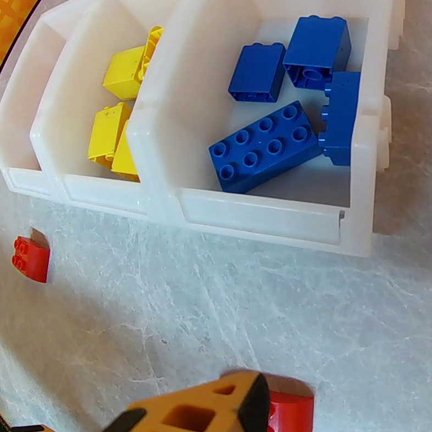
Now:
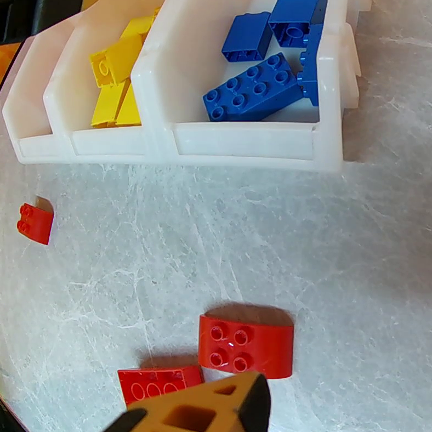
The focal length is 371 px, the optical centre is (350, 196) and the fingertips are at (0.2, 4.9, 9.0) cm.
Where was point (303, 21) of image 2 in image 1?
[324, 65]
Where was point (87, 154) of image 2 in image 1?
[83, 201]
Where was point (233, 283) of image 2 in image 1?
[250, 353]
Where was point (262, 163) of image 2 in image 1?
[281, 241]
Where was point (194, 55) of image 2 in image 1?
[198, 101]
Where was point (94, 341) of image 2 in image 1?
[102, 388]
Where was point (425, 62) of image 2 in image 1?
out of view
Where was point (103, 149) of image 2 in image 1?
[100, 199]
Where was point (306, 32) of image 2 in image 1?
[327, 78]
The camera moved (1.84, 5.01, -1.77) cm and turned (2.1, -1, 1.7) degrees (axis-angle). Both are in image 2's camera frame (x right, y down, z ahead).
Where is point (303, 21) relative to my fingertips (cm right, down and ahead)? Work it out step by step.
Match in image 1: (324, 65)
Lens distortion: too large to triangulate
Depth ~ 22.6 cm
Right of the camera ~ -3.2 cm
Down from the camera ~ -11.8 cm
From the fingertips = (right, down, depth) - fingertips = (-3.2, -11.8, 22.6) - (0.2, 4.9, 9.0) = (-3.4, -16.7, 13.6) cm
Between the fingers? no
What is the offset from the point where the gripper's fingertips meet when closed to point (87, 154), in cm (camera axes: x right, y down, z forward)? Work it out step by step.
Match in image 1: (83, 201)
Lens distortion: too large to triangulate
Depth ~ 23.0 cm
Right of the camera ~ -20.8 cm
Down from the camera ~ -3.4 cm
From the fingertips = (right, down, depth) - fingertips = (-20.8, -3.4, 23.0) - (0.2, 4.9, 9.0) = (-21.0, -8.3, 14.0) cm
Between the fingers? no
